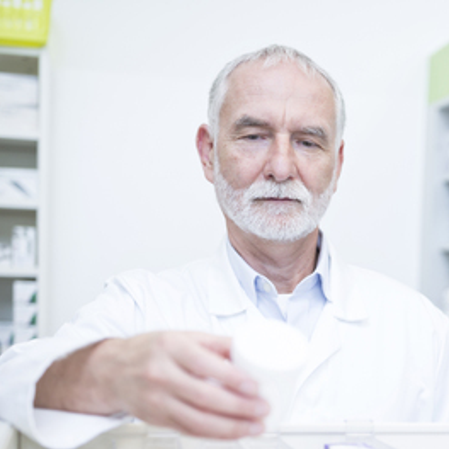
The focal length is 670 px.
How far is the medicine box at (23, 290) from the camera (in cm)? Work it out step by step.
Edge pixels: (12, 292), (37, 292)
Physical size ≈ 9.7 cm
Size in pixels = 37 - 12 = 25 px
Depth = focal length × physical size / size in pixels = 670 × 9.7 / 25 = 260.0 cm
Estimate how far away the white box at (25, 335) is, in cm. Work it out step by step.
Edge pixels: (12, 334), (37, 334)
Physical size ≈ 9.5 cm
Size in pixels = 37 - 12 = 25 px
Depth = focal length × physical size / size in pixels = 670 × 9.5 / 25 = 254.6 cm
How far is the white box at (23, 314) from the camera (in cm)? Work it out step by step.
Edge pixels: (12, 314), (37, 314)
Physical size ≈ 9.6 cm
Size in pixels = 37 - 12 = 25 px
Depth = focal length × physical size / size in pixels = 670 × 9.6 / 25 = 257.3 cm
